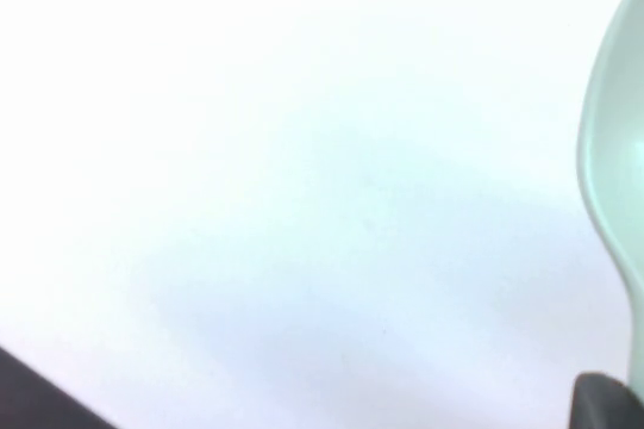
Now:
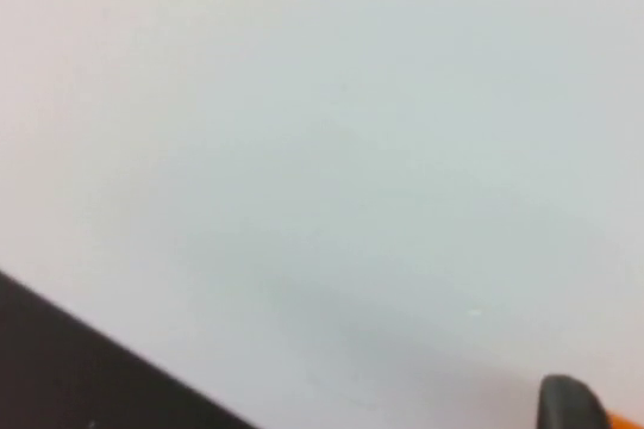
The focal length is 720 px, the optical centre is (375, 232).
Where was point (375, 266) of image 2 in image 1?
[388, 390]
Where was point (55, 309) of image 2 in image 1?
[81, 420]
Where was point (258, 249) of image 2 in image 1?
[278, 369]
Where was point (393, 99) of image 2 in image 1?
[405, 240]
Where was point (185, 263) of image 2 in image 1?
[207, 380]
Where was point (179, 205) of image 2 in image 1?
[204, 325]
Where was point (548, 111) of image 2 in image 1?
[546, 257]
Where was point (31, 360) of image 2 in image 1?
out of view
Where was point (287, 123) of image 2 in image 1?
[308, 256]
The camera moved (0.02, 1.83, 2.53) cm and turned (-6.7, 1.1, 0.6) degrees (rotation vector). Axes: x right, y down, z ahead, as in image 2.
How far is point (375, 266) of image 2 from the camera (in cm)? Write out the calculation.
In image 1: (388, 390)
Lens distortion: small
With the camera's turn undone = (388, 390) rotated by (6.7, -1.1, -0.6) degrees = (375, 303)
Shift in y = 303 - 266 = 37 px
Pixels from centre = 303 - 232 = 71 px
Depth = (focal length × move down - pixels from centre × move ahead) / shift = (720 × 1.83 - 71 × 2.53) / 37 = (1317.6 - 179.63) / 37 = 1137.97 / 37 = 30.8 cm
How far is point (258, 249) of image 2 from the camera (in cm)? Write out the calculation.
In image 1: (278, 369)
Lens distortion: small
With the camera's turn undone = (278, 369) rotated by (6.7, -1.1, -0.6) degrees = (266, 285)
Shift in y = 285 - 249 = 36 px
Pixels from centre = 285 - 232 = 53 px
Depth = (focal length × move down - pixels from centre × move ahead) / shift = (720 × 1.83 - 53 × 2.53) / 36 = (1317.6 - 134.09) / 36 = 1183.51 / 36 = 32.9 cm
